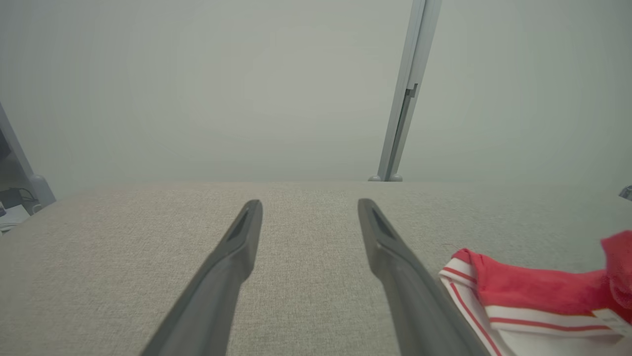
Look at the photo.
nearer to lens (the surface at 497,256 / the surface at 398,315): The surface at 398,315
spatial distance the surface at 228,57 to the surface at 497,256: 24.8in
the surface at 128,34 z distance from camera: 19.9in
